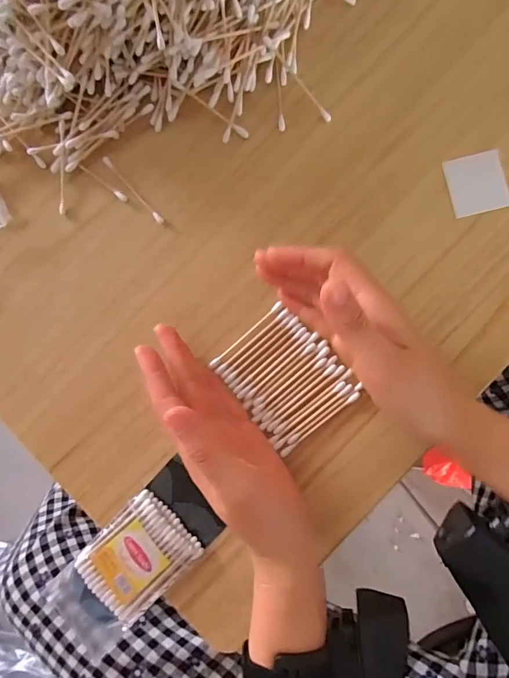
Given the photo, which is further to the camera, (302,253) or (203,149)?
(203,149)

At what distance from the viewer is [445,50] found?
31.4 cm

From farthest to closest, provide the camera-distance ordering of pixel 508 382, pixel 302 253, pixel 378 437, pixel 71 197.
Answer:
pixel 508 382 > pixel 71 197 > pixel 378 437 > pixel 302 253

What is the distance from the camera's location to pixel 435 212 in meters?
0.30

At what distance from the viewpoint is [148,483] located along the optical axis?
314 mm

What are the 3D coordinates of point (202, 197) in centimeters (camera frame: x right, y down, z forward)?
(-4.0, -10.8, 32.5)

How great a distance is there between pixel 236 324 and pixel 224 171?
11.7cm

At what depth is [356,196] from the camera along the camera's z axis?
1.030ft

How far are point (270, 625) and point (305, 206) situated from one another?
0.27 metres

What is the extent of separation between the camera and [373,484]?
0.30 metres

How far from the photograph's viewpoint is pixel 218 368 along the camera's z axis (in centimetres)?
31.0

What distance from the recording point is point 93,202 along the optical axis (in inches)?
13.10

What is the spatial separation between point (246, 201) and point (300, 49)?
123 mm

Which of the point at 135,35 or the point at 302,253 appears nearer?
the point at 302,253

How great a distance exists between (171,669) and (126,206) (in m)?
0.36

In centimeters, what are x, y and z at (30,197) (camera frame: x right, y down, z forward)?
(-17.6, -11.1, 33.4)

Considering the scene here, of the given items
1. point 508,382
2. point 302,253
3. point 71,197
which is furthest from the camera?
point 508,382

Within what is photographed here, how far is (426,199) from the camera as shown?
1.006 feet

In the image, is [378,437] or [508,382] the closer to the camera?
[378,437]

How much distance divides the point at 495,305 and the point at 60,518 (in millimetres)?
427

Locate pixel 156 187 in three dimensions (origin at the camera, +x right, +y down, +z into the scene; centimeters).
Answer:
(-7.6, -11.7, 32.8)

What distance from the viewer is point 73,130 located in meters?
0.32

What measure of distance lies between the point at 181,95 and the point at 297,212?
125mm
